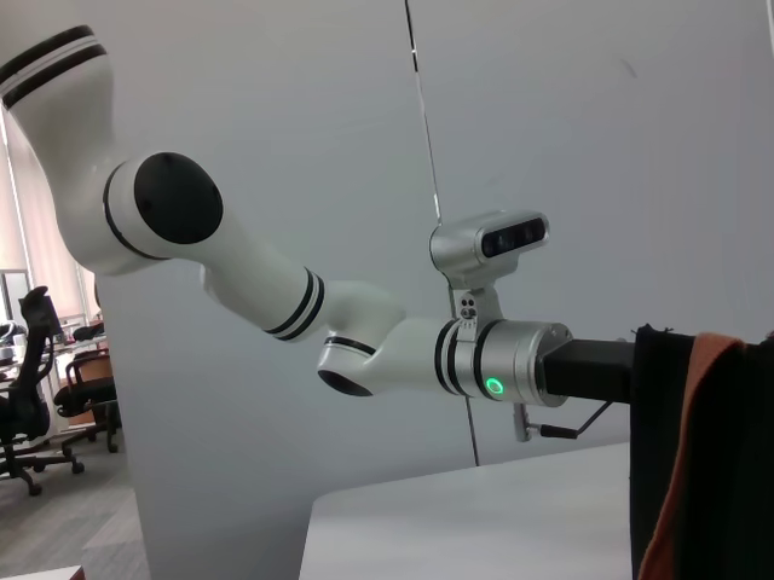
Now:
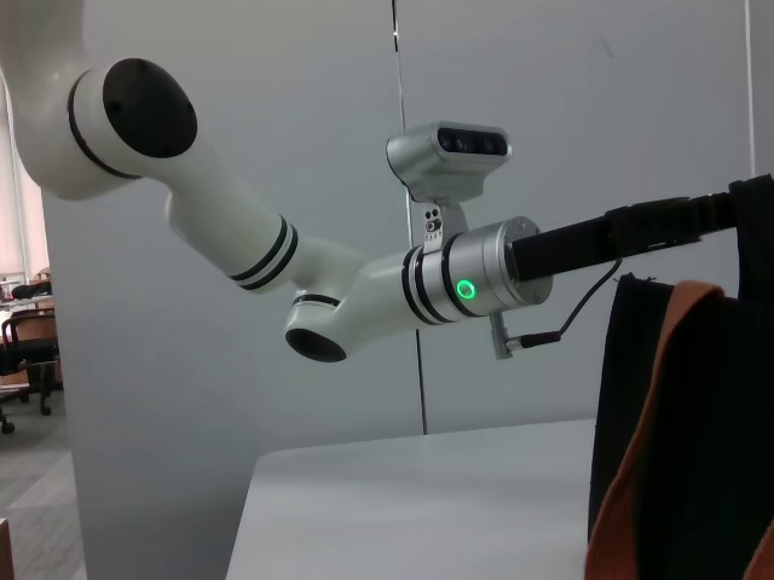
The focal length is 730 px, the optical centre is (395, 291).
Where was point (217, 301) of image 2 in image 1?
[263, 347]
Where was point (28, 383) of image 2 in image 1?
[94, 422]
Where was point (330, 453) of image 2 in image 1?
[384, 491]
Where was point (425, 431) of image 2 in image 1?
[476, 462]
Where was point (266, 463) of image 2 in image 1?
[322, 505]
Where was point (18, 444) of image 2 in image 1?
[89, 483]
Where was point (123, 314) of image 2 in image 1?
[176, 367]
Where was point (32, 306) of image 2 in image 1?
[93, 347]
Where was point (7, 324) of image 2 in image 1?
[71, 366]
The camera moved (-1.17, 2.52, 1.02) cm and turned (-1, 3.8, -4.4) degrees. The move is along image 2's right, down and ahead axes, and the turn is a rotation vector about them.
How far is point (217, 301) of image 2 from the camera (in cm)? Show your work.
In image 1: (263, 347)
Lens distortion: small
Corrected for the turn = (263, 347) rotated by (1, -3.8, 4.4) degrees = (209, 323)
Parallax in y = 323 - 301 = 22 px
Pixels from centre = 323 - 291 = 32 px
Depth = (focal length · move down - pixels from centre · move ahead) / parallax = (730 · 2.52 - 32 · 1.02) / 22 = (1839.6 - 32.64) / 22 = 1806.96 / 22 = 82.1 cm
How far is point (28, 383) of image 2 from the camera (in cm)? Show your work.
In image 1: (94, 422)
Lens distortion: small
Corrected for the turn = (94, 422) rotated by (1, -3.8, 4.4) degrees = (28, 387)
Parallax in y = 387 - 383 = 4 px, too small to triangulate
Estimated depth ≈ 486.5 cm
